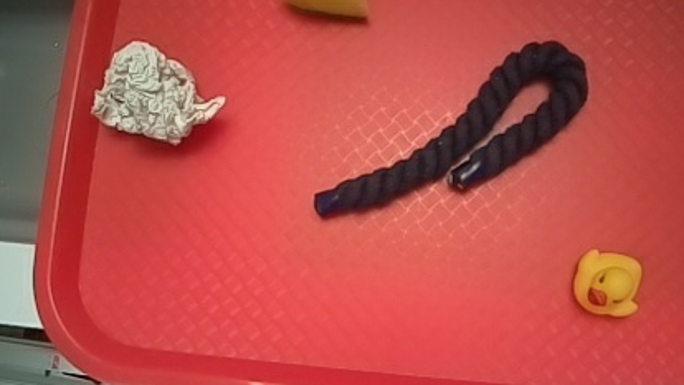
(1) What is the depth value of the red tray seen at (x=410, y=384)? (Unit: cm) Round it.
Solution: I'd estimate 28 centimetres.
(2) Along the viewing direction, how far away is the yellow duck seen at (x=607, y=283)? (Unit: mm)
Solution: Around 267 millimetres.
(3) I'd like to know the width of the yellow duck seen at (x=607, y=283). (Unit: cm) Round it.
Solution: Maybe 3 centimetres.
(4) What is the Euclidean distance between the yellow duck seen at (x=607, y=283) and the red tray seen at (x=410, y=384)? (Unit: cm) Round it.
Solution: Roughly 11 centimetres.
